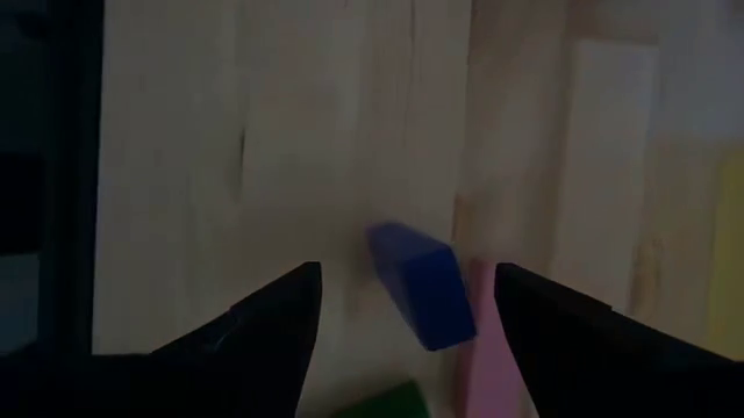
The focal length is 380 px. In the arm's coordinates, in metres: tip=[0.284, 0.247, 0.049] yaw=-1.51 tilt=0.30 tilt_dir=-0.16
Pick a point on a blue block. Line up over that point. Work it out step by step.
Blue block: pixel (416, 266)
Going straight down, the gripper lands at: (411, 275)
Error right in the picture ≈ 0.000 m
Error up in the picture ≈ 0.004 m
Picture right, in the arm's axes = (cos(yaw), sin(yaw)) = (cos(-1.51), sin(-1.51)) = (0.061, -0.998)
Picture up, in the arm's axes = (-sin(yaw), cos(yaw)) = (0.998, 0.061)
Move = error right × picture right + error up × picture up = 0.000 × (0.061, -0.998) + 0.004 × (0.998, 0.061) = (0.004, 0.000) m
Goal = tip + move = (0.284, 0.247) + (0.004, 0.000) = (0.288, 0.247) m
Distance to move = √(0.004² + 0.000²) = 0.004 m
Lined up before the move (within 0.02 m)? 0.004 < 0.02, so yes
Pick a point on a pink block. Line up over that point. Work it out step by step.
Pink block: pixel (489, 382)
Going straight down, the gripper lands at: (411, 275)
Error right in the picture ≈ 0.048 m
Error up in the picture ≈ -0.067 m
Picture right, in the arm's axes = (cos(yaw), sin(yaw)) = (cos(-1.51), sin(-1.51)) = (0.061, -0.998)
Picture up, in the arm's axes = (-sin(yaw), cos(yaw)) = (0.998, 0.061)
Move = error right × picture right + error up × picture up = 0.048 × (0.061, -0.998) + (-0.067) × (0.998, 0.061) = (-0.064, -0.052) m
Goal = tip + move = (0.284, 0.247) + (-0.064, -0.052) = (0.220, 0.195) m
Distance to move = √((-0.064)² + (-0.052)²) = 0.082 m
Lined up before the move (within 0.02 m)? 0.082 ≥ 0.02, so no
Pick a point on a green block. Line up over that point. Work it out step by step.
Green block: pixel (399, 398)
Going straight down, the gripper lands at: (411, 275)
Error right in the picture ≈ 0.004 m
Error up in the picture ≈ -0.069 m
Picture right, in the arm's axes = (cos(yaw), sin(yaw)) = (cos(-1.51), sin(-1.51)) = (0.061, -0.998)
Picture up, in the arm's axes = (-sin(yaw), cos(yaw)) = (0.998, 0.061)
Move = error right × picture right + error up × picture up = 0.004 × (0.061, -0.998) + (-0.069) × (0.998, 0.061) = (-0.069, -0.008) m
Goal = tip + move = (0.284, 0.247) + (-0.069, -0.008) = (0.215, 0.239) m
Distance to move = √((-0.069)² + (-0.008)²) = 0.069 m
Lined up before the move (within 0.02 m)? 0.069 ≥ 0.02, so no
